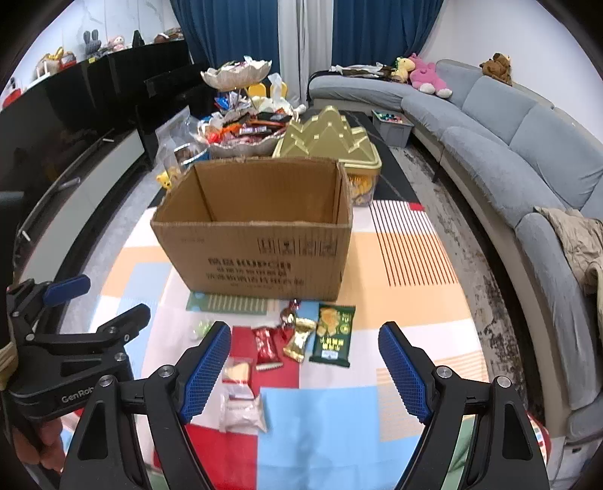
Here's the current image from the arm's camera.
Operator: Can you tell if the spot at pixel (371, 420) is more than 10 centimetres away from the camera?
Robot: yep
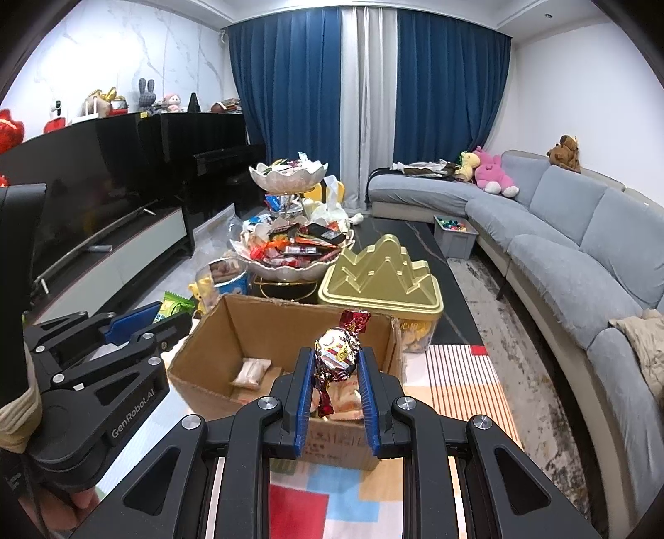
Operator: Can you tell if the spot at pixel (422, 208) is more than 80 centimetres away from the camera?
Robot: yep
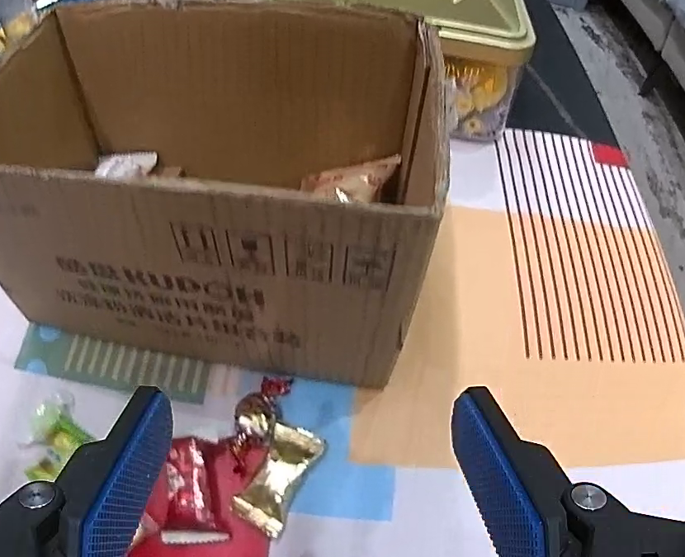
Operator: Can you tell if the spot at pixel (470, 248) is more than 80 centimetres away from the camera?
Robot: nope
